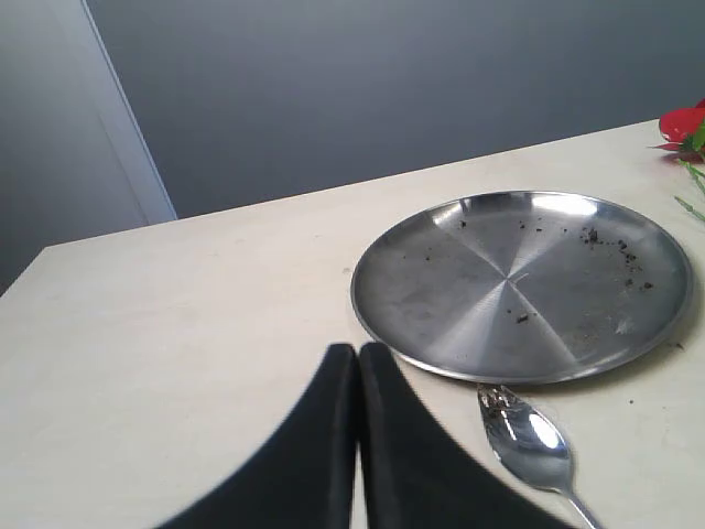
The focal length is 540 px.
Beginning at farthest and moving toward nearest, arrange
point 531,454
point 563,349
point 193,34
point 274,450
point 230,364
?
point 193,34 > point 230,364 > point 563,349 > point 531,454 > point 274,450

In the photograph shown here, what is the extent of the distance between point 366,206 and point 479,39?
516 mm

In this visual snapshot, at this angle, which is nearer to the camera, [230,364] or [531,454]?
[531,454]

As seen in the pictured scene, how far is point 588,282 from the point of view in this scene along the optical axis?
44.6 cm

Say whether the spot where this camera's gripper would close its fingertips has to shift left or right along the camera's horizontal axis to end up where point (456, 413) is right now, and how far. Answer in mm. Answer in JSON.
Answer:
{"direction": "right", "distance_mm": 68}

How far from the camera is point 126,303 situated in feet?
1.900

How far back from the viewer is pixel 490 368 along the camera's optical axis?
1.253ft

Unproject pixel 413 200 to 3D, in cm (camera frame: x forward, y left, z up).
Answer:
(66.1, -7.7, 4.9)

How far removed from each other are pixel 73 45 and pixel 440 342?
894 mm

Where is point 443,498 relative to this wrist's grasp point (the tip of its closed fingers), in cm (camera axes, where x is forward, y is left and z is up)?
(-5.6, -0.9, 0.2)

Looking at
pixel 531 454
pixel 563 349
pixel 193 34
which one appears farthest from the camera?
pixel 193 34

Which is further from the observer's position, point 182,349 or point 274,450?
point 182,349

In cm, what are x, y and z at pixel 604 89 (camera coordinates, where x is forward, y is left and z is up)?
(106.2, -49.2, 29.1)

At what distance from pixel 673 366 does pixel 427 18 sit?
0.785 metres

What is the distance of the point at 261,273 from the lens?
0.573 m

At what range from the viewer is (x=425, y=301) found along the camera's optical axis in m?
0.462

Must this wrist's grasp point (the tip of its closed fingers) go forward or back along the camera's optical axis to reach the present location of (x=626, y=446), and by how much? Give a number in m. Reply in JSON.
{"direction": "forward", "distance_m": 0.197}

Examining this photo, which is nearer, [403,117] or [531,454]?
[531,454]

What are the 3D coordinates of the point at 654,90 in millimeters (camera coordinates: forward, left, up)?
(1062, -590, 289)

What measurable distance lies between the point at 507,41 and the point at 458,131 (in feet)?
0.612

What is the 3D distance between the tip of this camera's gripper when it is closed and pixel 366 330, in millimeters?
321

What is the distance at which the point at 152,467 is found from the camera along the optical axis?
37.4 centimetres

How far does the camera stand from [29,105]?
1.019m

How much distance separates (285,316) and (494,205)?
0.801ft

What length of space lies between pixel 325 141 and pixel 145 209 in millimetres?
397

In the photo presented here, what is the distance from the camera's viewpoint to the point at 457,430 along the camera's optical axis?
0.347 m

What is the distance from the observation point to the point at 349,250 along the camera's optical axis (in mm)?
580
